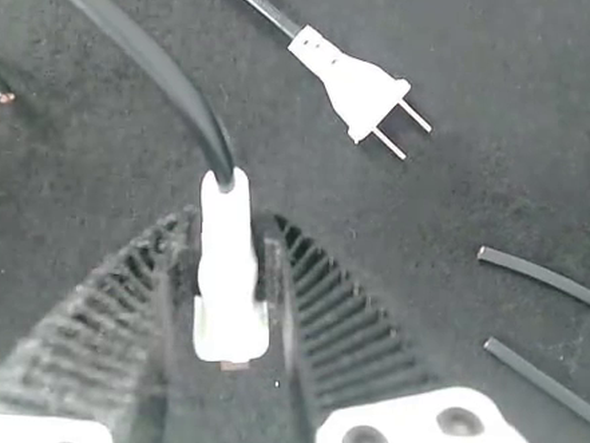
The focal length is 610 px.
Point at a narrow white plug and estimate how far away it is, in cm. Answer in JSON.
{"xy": [230, 321], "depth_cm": 11.6}
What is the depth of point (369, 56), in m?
0.202
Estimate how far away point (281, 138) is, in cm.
19.9
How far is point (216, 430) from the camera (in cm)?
18.8
